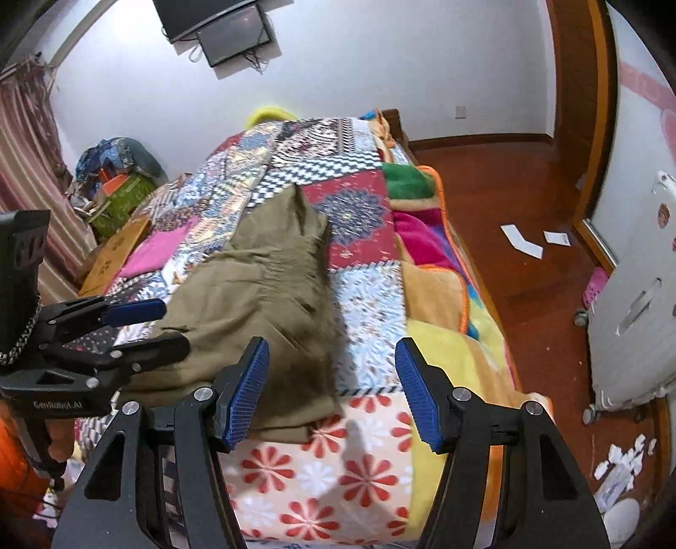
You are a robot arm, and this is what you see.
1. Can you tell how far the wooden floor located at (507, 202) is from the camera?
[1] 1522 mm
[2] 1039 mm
2
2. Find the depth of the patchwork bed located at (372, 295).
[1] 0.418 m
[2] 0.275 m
2
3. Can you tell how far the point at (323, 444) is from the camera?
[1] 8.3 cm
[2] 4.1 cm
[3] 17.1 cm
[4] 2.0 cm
3
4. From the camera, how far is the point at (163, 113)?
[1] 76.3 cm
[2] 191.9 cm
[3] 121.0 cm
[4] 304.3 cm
3
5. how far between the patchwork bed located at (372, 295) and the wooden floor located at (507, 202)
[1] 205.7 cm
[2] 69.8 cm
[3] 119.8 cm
3
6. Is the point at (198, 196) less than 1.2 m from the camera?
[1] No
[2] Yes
2
